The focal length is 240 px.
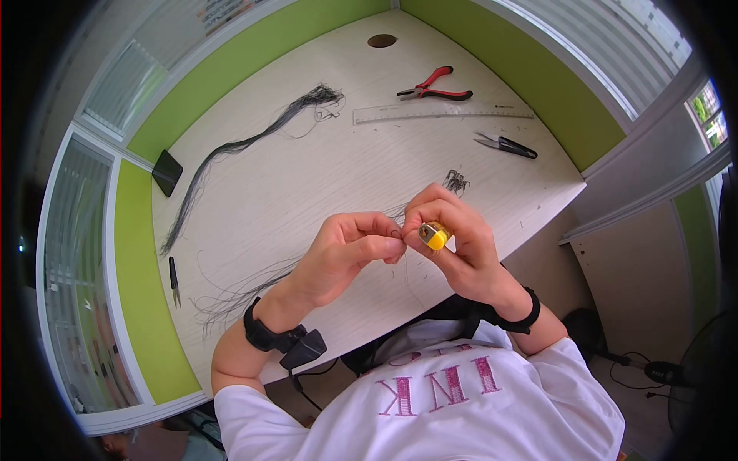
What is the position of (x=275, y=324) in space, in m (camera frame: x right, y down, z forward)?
(-0.109, 0.102, 0.216)

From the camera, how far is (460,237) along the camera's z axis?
177mm

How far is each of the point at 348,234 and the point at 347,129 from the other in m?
0.21

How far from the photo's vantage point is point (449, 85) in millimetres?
334

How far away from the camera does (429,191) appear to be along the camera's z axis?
191 mm

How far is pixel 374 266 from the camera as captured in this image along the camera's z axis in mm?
294

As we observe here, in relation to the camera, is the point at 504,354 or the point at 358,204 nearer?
the point at 504,354

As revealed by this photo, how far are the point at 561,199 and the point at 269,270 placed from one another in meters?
0.45

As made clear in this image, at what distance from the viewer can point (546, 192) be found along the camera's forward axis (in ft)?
0.93

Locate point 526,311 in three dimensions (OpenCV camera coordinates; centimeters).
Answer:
(16.8, 9.7, 21.9)

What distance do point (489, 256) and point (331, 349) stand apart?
0.23 meters

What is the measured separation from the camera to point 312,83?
0.38m

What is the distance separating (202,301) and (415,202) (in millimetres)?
391

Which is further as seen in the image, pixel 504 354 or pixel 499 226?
pixel 499 226

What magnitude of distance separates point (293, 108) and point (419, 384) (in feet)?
1.51

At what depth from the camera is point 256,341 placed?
21.6 centimetres

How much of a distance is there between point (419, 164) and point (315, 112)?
0.20m

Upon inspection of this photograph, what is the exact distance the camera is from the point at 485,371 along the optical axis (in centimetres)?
19.8

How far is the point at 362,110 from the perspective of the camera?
344mm

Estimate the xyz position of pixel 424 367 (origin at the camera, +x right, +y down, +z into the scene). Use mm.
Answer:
(52, 165, 239)
